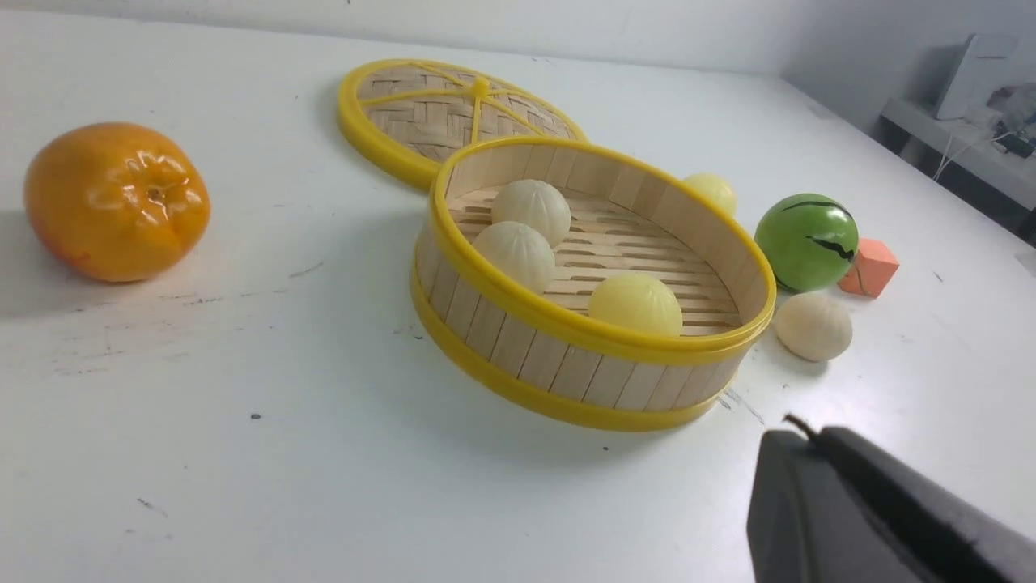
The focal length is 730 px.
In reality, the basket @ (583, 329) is 0.189 m wide.
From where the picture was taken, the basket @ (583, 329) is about 0.363 m away.
